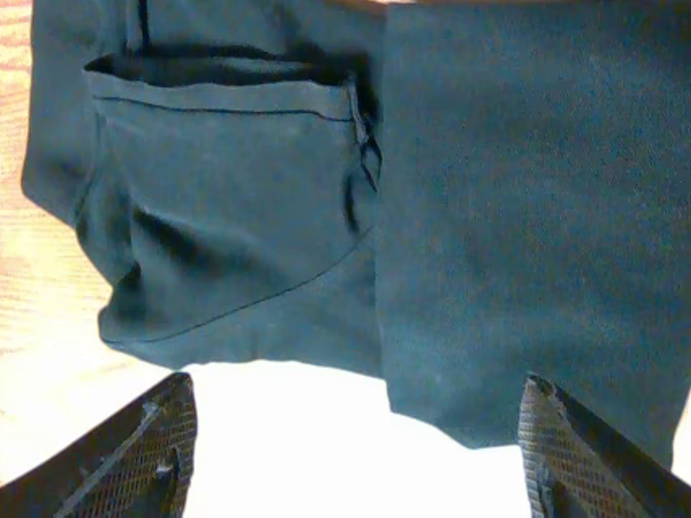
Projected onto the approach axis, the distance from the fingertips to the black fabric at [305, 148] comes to 5.7 inches.
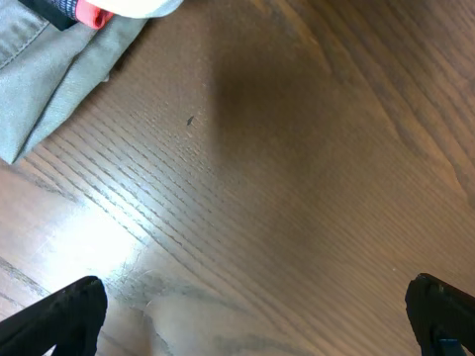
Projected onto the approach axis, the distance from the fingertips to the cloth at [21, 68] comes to 3.8 inches.
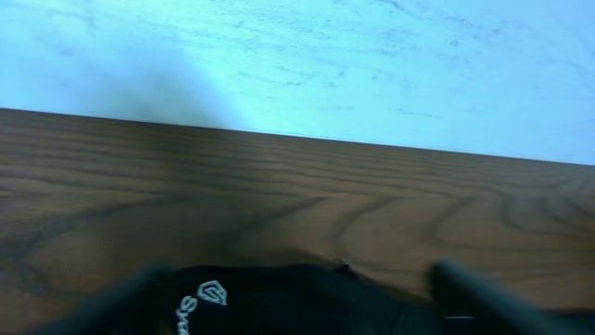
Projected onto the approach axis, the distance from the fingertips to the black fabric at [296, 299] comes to 2.8 inches.
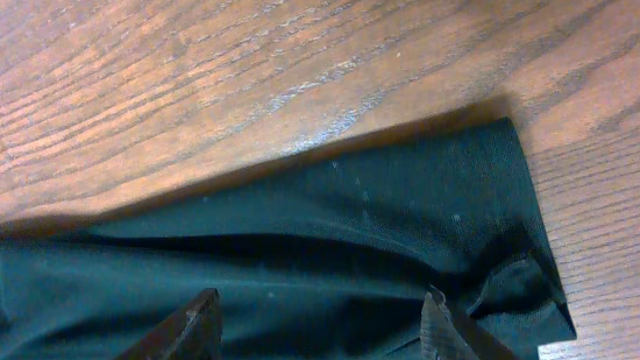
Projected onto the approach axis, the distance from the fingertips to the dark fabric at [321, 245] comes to 3.8 inches.
